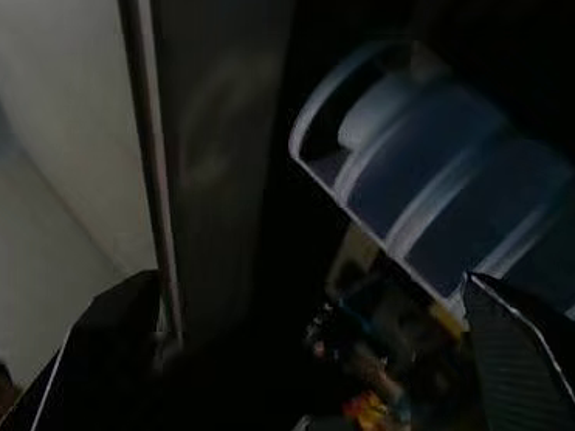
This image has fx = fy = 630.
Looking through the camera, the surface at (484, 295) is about 10 cm away.
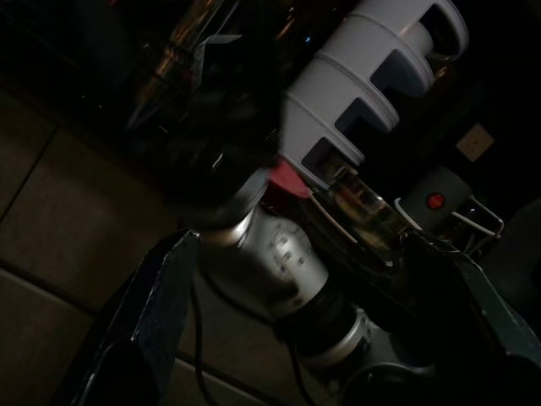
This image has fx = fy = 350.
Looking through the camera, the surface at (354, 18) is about 66 cm away.
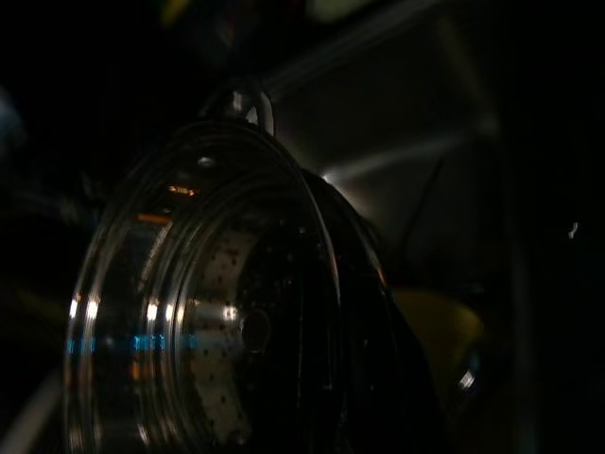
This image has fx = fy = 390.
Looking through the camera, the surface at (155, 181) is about 18 cm away.
